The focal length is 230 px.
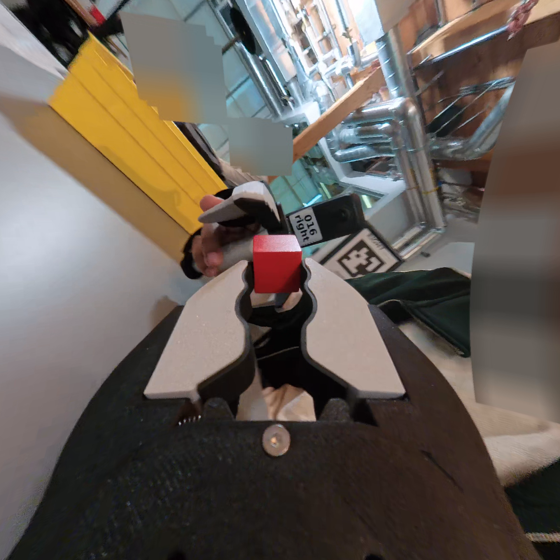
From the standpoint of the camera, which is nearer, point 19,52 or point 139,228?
point 139,228

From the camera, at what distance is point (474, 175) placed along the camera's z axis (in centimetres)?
275.0

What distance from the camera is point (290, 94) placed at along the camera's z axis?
485.6 cm

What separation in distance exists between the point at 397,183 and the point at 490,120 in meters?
1.50

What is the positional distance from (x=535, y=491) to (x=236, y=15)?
3.69 m

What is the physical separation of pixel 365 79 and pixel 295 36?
6.945ft

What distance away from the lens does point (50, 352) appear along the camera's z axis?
0.12 metres

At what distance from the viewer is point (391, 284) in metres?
0.41

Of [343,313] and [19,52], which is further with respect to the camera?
[19,52]

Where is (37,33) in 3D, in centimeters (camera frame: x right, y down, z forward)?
(-251.7, -255.7, 244.1)

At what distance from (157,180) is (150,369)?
39.3 centimetres

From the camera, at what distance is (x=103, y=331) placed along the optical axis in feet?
0.51

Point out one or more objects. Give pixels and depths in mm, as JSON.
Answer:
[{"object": "dark green cloth", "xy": [424, 303], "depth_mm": 338}, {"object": "red cube", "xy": [276, 266], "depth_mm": 123}]

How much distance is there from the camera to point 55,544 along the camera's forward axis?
0.04m

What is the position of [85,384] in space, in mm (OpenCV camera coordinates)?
(-103, 55, 125)

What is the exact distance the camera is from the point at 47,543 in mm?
40

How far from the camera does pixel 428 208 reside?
286.2 centimetres

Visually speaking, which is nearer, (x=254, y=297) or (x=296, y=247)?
(x=296, y=247)
